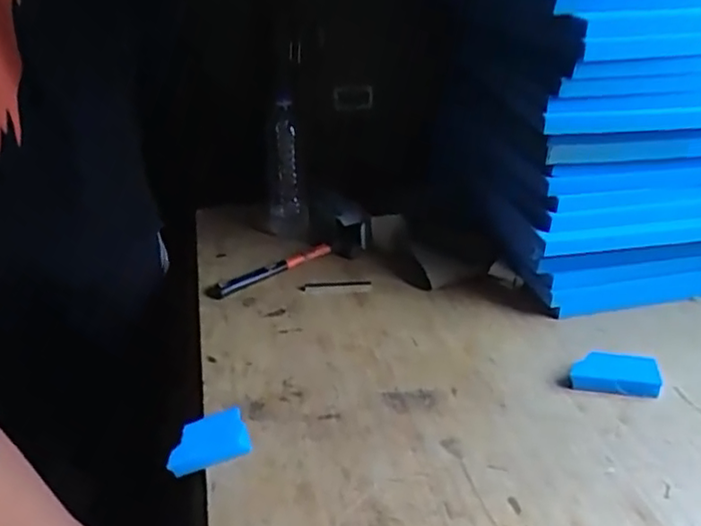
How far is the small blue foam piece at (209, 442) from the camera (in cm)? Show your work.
Edge pixels: (166, 466), (250, 436)
Physical size: about 10.7 cm
Apparent size = sqrt((250 - 166)^2 + (466 - 436)^2) = 89 px
Focal length: about 650 px
Distance from the camera = focal length * physical size / apparent size = 650 * 10.7 / 89 = 78.1 cm
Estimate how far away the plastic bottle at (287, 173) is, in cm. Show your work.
Edge pixels: (287, 93), (287, 236)
Physical size: about 27.3 cm
Apparent size = 236 - 93 = 143 px
Distance from the camera = focal length * physical size / apparent size = 650 * 27.3 / 143 = 124.1 cm
